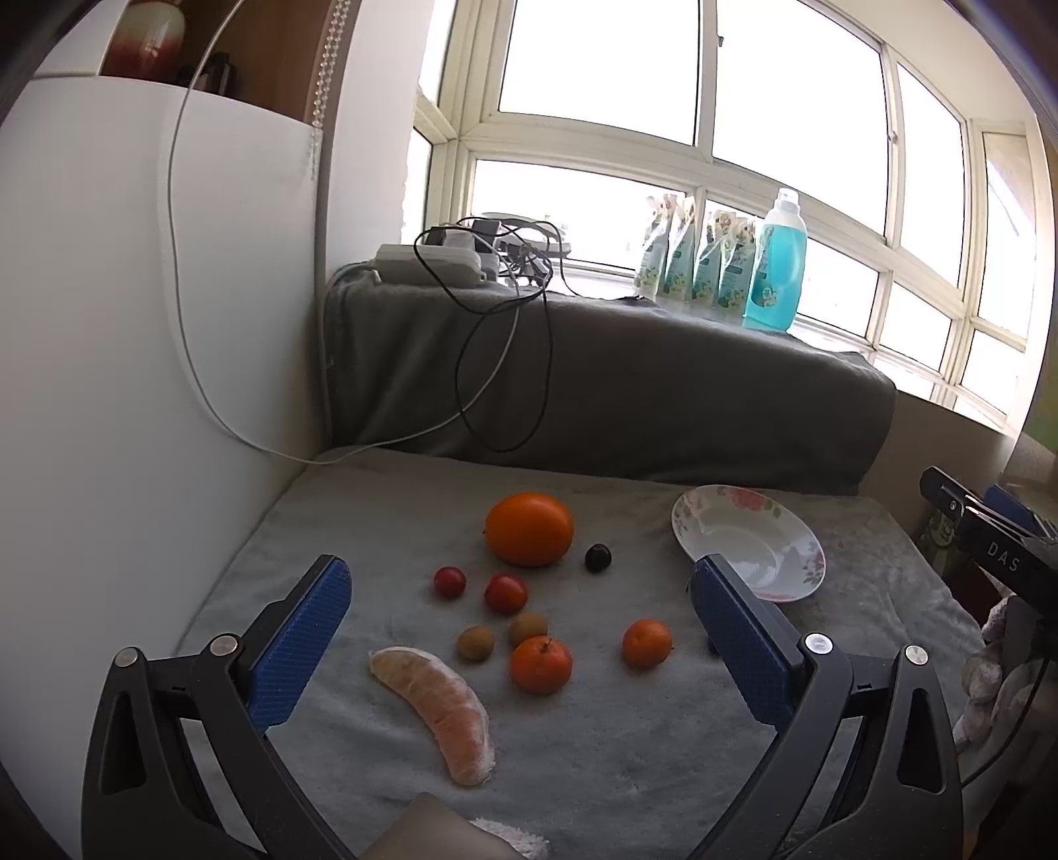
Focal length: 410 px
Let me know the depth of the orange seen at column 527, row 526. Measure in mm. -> Close to 326mm.
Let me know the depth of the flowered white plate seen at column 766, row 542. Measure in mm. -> Close to 383mm.
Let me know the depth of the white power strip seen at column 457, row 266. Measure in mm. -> Close to 425mm.
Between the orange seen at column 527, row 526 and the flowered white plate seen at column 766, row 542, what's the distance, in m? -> That's roughly 0.277m.
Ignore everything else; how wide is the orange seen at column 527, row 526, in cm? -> Around 7.5cm across.
